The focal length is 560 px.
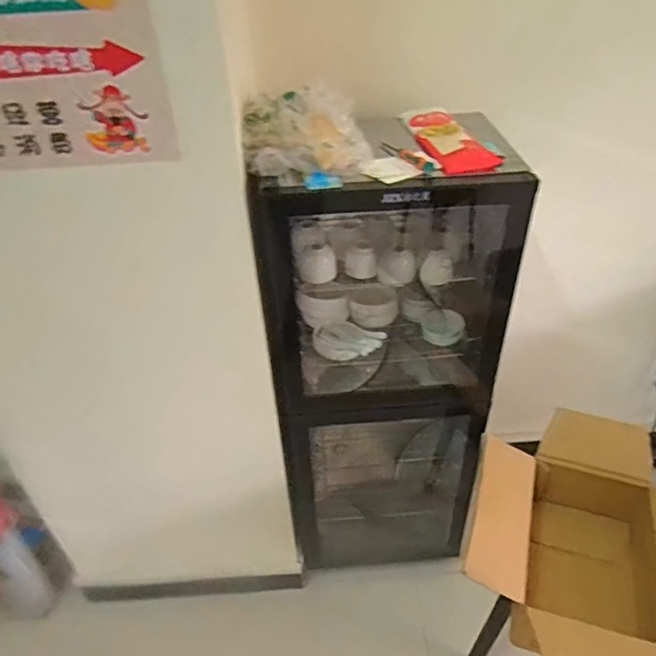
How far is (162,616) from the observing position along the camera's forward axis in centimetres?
165.0

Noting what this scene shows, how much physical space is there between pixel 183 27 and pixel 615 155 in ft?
3.964

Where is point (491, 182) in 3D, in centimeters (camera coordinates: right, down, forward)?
(27.2, -24.1, 92.4)

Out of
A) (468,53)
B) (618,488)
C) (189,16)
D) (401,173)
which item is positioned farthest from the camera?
(468,53)

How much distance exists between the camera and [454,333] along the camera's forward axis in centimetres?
123.7

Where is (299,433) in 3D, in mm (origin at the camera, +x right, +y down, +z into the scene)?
(-60, 227, 1194)

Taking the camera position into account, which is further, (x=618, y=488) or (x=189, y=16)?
(x=618, y=488)

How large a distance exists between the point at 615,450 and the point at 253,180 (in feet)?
3.027

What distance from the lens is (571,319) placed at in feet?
5.470

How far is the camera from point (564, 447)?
1.198 meters

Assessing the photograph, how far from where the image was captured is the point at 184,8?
71.9 centimetres

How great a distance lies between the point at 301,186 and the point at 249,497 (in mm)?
1123

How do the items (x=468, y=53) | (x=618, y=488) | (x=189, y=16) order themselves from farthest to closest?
1. (x=468, y=53)
2. (x=618, y=488)
3. (x=189, y=16)

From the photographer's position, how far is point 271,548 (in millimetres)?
1707

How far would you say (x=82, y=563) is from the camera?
1579mm

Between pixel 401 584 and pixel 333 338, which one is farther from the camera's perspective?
pixel 401 584

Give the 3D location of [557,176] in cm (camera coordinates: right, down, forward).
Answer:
(64.3, -42.5, 155.2)

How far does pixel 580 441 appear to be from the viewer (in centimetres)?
119.0

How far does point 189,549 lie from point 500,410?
1.071 meters

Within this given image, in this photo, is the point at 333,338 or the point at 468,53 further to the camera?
the point at 468,53

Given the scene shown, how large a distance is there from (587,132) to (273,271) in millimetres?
1015

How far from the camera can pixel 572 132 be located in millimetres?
1496

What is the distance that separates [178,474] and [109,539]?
25.6 centimetres
